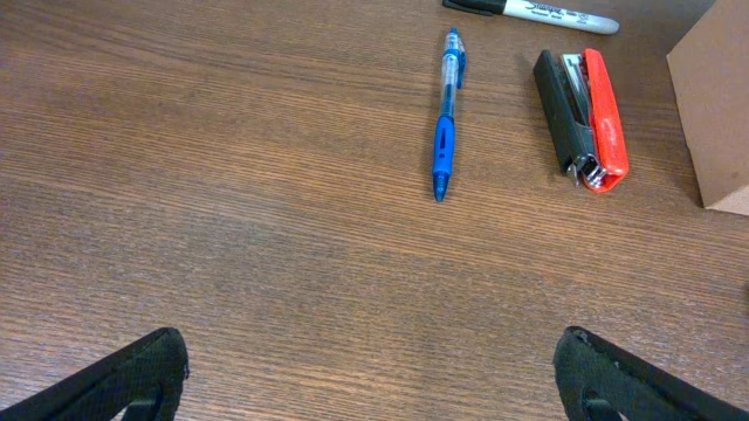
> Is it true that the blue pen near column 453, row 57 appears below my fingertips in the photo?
no
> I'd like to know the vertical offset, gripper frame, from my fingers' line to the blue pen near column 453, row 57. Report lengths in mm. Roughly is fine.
up: 53 millimeters
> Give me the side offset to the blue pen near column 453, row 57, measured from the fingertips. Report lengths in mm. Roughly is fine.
right: 53 millimeters
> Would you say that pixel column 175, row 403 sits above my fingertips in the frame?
no
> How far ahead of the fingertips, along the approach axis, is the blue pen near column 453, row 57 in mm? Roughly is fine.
205 millimeters
